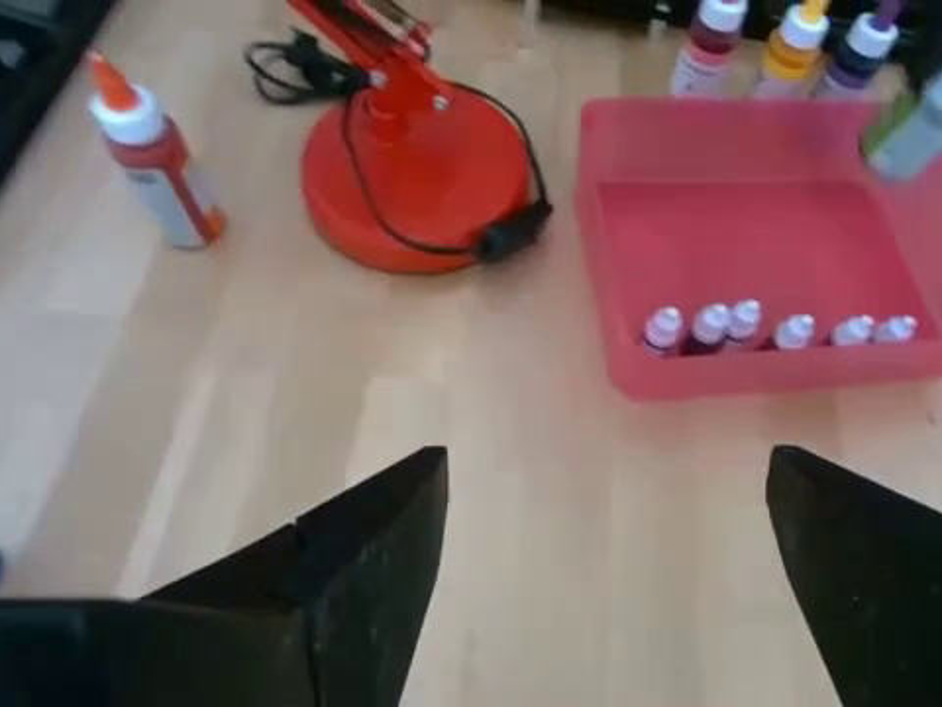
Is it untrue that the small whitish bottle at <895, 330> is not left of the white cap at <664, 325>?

no

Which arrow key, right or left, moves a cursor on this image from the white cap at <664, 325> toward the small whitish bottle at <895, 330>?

right

